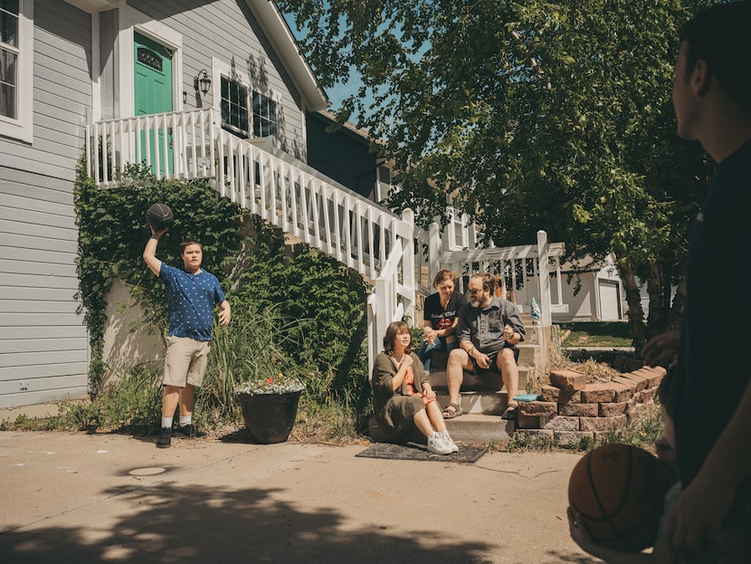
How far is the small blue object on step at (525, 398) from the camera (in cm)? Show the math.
Opposite edges: (513, 397), (540, 397)
Physical size ≈ 24.0 cm
Size in pixels = 540 − 513 = 27 px
Focal length ≈ 670 px
Depth = focal length × physical size ÷ size in pixels = 670 × 24.0 ÷ 27 = 595.6 cm
